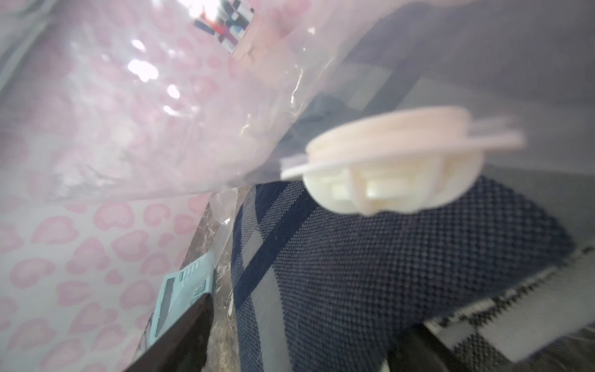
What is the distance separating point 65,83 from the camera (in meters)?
0.412

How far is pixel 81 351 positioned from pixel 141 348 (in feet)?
0.381

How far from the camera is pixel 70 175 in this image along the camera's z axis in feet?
1.420

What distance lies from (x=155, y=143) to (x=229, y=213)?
0.267 metres

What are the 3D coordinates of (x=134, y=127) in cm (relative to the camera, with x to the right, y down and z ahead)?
(-37.3, -12.8, 48.5)

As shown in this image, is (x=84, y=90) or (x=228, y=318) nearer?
(x=228, y=318)

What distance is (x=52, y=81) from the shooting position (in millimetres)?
402

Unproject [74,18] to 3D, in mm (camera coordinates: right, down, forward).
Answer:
(-431, -307, 407)

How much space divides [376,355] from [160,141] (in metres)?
0.593

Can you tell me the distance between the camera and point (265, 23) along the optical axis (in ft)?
1.323

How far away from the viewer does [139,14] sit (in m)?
0.463

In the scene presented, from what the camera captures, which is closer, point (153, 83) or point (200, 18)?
point (200, 18)

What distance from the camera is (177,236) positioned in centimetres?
56.0

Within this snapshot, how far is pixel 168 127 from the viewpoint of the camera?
20.58 inches

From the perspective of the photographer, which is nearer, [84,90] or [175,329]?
[175,329]

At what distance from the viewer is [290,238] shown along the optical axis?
0.125 metres

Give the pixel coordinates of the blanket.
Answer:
(369,274)

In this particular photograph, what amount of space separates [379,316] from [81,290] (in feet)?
2.158
